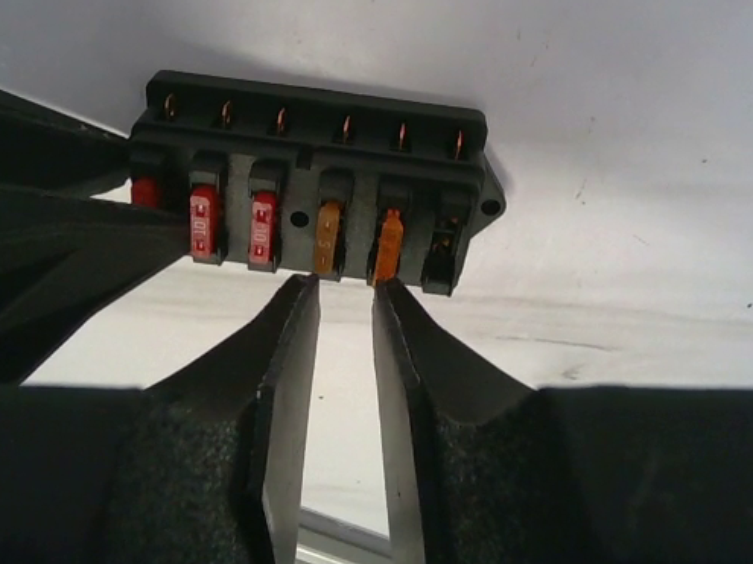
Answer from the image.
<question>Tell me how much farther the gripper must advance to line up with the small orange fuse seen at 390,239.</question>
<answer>10 millimetres.</answer>
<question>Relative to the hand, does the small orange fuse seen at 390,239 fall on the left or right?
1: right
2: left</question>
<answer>1</answer>
